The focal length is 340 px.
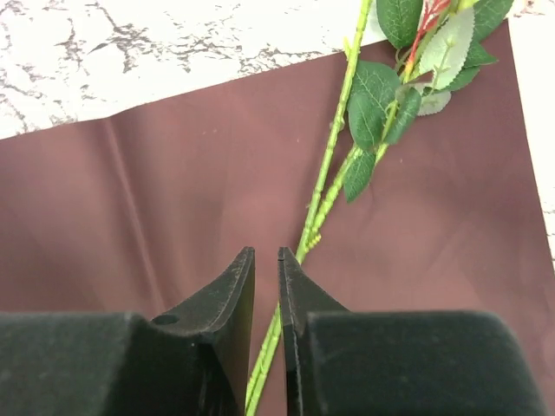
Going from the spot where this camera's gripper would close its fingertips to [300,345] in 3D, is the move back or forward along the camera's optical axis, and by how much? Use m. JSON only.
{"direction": "back", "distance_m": 0.106}

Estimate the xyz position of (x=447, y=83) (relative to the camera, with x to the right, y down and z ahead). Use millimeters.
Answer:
(88, -66, 176)

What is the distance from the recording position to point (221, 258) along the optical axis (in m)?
0.233

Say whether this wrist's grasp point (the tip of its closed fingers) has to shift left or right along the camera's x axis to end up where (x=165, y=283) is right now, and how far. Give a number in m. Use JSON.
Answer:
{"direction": "left", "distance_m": 0.074}

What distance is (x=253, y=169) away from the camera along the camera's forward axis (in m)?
0.224

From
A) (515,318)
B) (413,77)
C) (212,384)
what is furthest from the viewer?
(515,318)

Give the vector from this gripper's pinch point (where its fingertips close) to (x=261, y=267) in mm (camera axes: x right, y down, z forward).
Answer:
(-6, 19, 83)

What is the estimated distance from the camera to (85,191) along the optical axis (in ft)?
0.762

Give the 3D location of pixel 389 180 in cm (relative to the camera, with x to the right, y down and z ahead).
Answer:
(7.1, -1.9, 22.0)

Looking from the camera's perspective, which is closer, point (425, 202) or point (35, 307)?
point (425, 202)

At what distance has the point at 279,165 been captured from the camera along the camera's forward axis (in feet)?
0.730

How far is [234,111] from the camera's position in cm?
22.0

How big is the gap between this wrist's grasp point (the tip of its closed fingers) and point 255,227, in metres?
0.081

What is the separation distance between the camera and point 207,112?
0.221 metres

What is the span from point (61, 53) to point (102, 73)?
0.031m

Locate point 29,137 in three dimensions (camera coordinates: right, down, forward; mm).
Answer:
(-172, -50, 230)

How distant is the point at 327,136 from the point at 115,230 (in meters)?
0.157

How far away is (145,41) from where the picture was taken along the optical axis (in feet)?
0.718

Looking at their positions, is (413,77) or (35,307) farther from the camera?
(35,307)

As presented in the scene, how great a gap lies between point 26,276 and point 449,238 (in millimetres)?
295

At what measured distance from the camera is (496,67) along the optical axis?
0.683 ft

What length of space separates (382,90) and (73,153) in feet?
0.670

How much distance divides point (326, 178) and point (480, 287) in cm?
12.6

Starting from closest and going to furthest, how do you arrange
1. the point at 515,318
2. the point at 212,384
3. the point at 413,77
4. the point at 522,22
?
the point at 212,384, the point at 413,77, the point at 522,22, the point at 515,318

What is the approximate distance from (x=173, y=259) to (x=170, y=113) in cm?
9.8

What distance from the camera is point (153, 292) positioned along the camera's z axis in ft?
0.782

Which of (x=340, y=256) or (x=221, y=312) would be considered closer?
(x=221, y=312)
